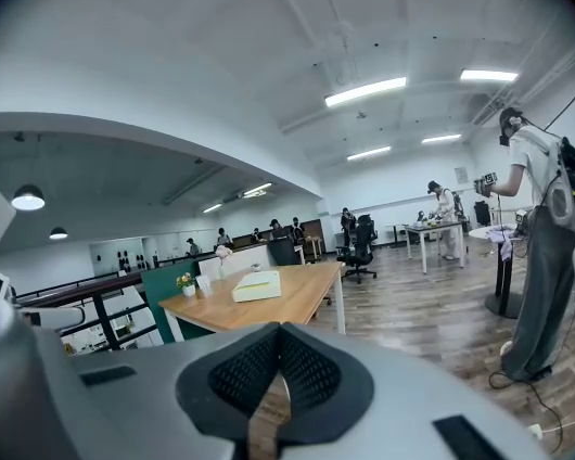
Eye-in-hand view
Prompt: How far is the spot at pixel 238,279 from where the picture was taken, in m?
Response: 1.25 metres

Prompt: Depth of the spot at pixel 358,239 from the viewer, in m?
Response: 2.60 metres

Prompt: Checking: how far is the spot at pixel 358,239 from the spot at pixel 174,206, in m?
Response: 7.00 metres

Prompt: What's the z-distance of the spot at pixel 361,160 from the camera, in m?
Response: 5.17 metres

